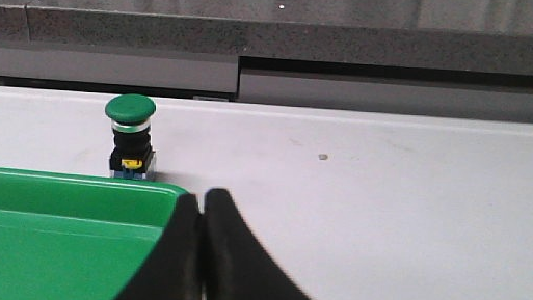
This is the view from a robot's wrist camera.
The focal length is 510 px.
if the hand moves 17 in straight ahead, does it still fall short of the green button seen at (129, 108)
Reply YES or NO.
NO
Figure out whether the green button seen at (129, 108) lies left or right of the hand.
left
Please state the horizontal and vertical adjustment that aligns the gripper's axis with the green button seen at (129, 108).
2.2 in to the left, 3.0 in down
